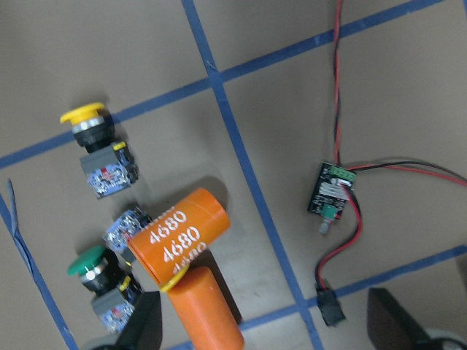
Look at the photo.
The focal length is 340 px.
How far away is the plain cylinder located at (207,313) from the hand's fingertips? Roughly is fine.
17cm.
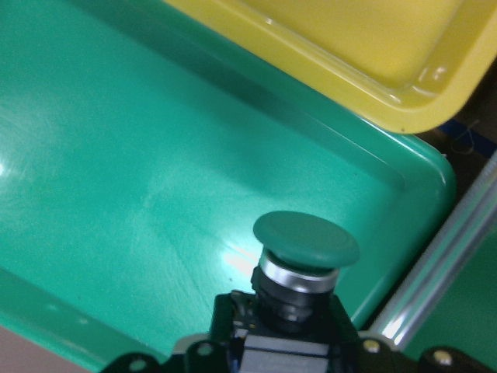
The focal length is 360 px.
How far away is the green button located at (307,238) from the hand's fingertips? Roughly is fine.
4cm.
